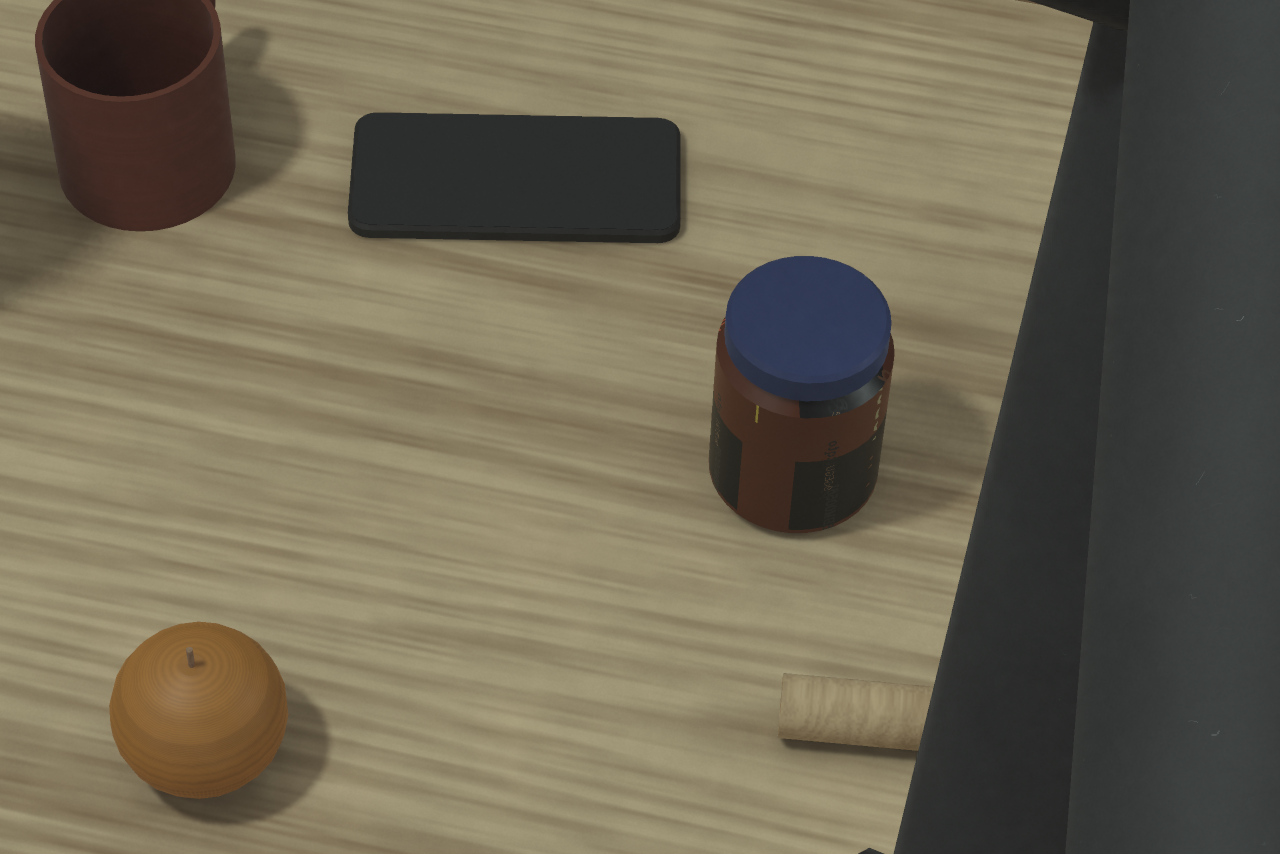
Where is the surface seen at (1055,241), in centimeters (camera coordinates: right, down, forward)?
(9.7, -4.3, 73.1)

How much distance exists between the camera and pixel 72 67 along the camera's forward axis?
1354 millimetres

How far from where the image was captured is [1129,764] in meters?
0.571

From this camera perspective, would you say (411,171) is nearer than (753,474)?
No

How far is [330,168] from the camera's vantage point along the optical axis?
4.516 feet

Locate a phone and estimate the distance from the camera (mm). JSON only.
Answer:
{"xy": [515, 178], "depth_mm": 1364}

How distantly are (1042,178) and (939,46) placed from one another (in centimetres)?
9.0

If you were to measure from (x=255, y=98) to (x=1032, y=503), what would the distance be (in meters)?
0.709

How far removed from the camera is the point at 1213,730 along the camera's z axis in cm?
56.1

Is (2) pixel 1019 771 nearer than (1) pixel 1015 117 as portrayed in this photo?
Yes

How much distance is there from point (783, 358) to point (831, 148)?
229mm

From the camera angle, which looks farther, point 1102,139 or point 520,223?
point 520,223

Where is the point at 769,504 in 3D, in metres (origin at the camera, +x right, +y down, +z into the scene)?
(0.051, 0.031, 1.242)

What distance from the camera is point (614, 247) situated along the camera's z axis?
135.2 centimetres

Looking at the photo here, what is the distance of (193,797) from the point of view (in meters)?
1.158

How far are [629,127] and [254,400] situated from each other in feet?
0.708

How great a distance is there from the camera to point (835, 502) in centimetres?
124.3

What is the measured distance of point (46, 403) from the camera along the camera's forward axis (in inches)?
50.90
